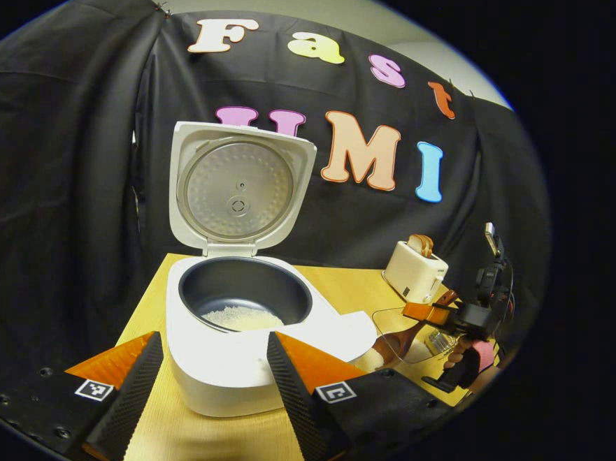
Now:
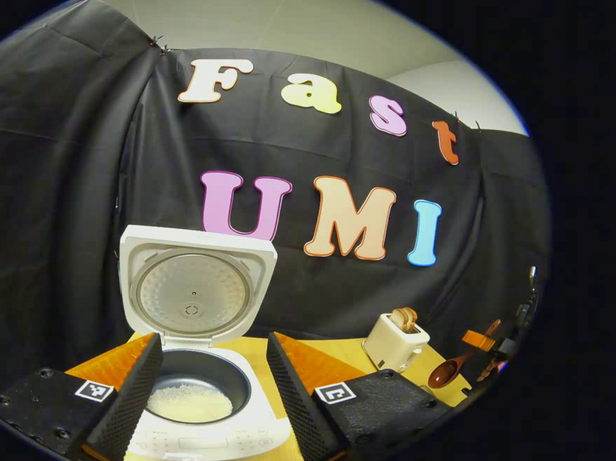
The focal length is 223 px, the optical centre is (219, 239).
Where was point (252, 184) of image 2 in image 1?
[267, 116]
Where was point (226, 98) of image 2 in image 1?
[236, 49]
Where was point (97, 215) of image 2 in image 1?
[117, 148]
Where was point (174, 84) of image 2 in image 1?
[181, 40]
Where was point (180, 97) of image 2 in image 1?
[189, 48]
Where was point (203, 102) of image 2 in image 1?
[213, 51]
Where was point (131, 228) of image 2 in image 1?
[181, 122]
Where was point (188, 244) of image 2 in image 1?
[239, 130]
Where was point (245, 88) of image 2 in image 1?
[252, 41]
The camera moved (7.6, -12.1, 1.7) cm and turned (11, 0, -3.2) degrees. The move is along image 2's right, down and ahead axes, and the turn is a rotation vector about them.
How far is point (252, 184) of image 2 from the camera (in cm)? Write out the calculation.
Same point in image 1: (267, 116)
Lens distortion: too large to triangulate
Depth ≈ 68.5 cm
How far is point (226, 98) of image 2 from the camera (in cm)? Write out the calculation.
Same point in image 1: (236, 49)
Lens distortion: too large to triangulate
Depth ≈ 64.6 cm
